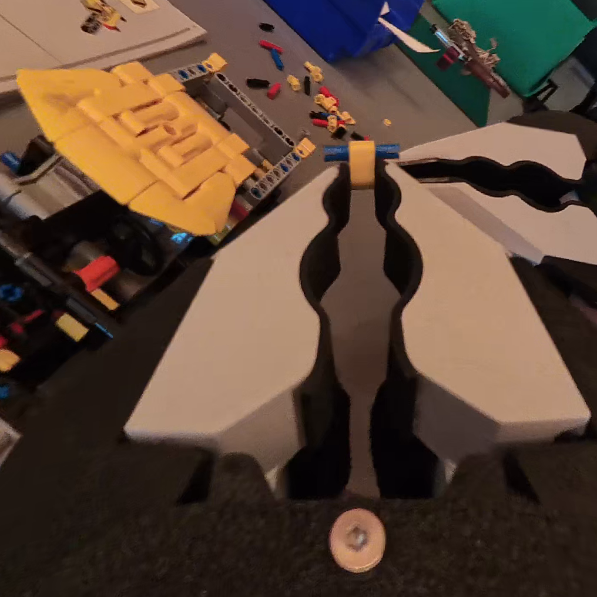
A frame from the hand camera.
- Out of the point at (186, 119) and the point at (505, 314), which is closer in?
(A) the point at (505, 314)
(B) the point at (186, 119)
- A
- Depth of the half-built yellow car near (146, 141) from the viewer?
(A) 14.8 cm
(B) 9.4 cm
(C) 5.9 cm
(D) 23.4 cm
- A
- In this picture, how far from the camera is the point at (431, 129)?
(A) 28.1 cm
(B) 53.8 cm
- B
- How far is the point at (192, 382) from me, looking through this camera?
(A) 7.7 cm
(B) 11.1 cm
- A
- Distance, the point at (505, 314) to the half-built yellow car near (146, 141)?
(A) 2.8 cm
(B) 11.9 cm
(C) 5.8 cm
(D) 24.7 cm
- B
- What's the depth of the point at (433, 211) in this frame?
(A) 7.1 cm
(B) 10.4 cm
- B
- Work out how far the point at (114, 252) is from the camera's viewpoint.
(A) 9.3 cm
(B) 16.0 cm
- B
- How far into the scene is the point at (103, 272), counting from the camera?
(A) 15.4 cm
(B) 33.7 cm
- A
